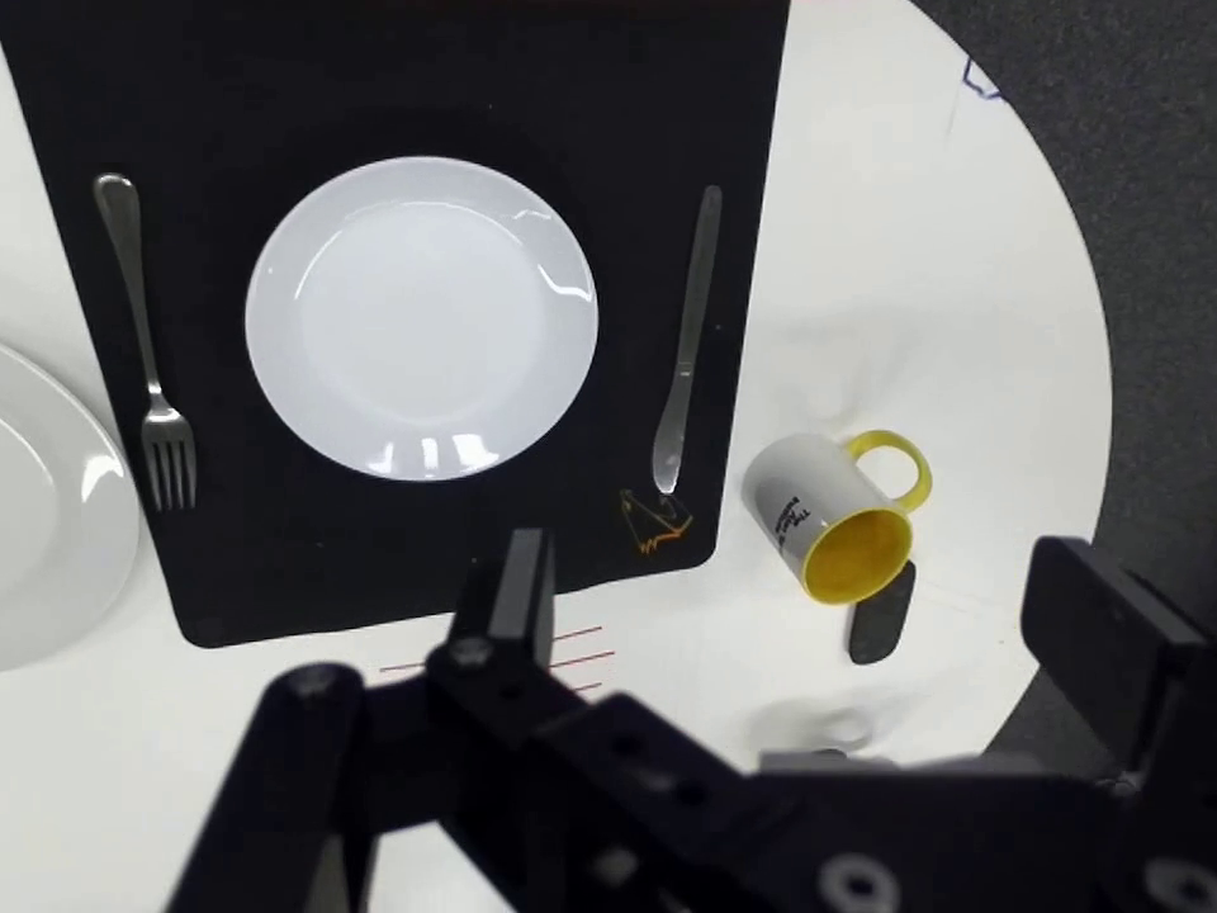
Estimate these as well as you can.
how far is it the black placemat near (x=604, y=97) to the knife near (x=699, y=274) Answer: 12.0 centimeters
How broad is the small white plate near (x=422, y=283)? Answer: 19.0 centimeters
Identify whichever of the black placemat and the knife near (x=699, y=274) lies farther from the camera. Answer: The knife
